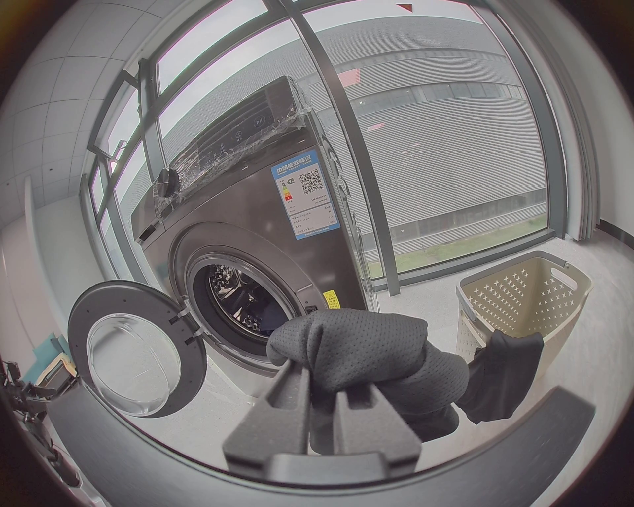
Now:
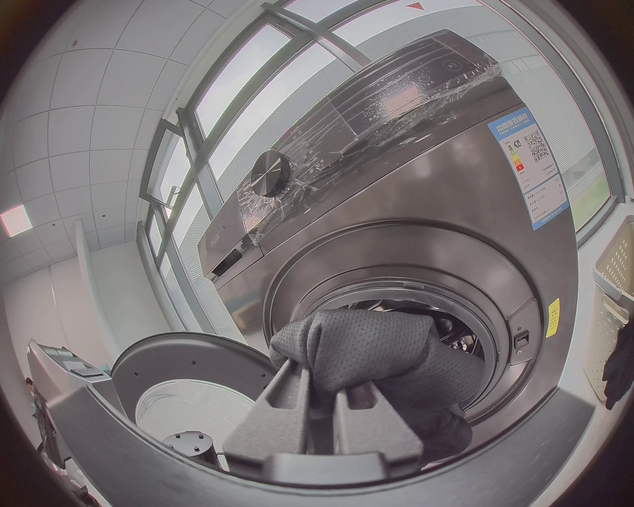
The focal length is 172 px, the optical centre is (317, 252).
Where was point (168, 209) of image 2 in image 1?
[114, 163]
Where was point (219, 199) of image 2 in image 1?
[162, 158]
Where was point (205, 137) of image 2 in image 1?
[160, 93]
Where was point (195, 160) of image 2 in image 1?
[145, 117]
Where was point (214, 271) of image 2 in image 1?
[140, 237]
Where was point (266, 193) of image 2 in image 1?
[163, 195]
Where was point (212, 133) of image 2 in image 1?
[167, 91]
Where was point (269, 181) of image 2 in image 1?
[164, 188]
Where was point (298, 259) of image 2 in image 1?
[182, 235]
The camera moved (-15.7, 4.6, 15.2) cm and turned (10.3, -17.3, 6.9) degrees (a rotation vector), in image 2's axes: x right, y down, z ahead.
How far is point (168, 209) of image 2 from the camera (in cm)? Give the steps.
In image 1: (114, 163)
Lens distortion: too large to triangulate
Depth: about 200.2 cm
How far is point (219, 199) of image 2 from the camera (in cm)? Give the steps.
In image 1: (162, 158)
Lens distortion: too large to triangulate
Depth: about 139.1 cm
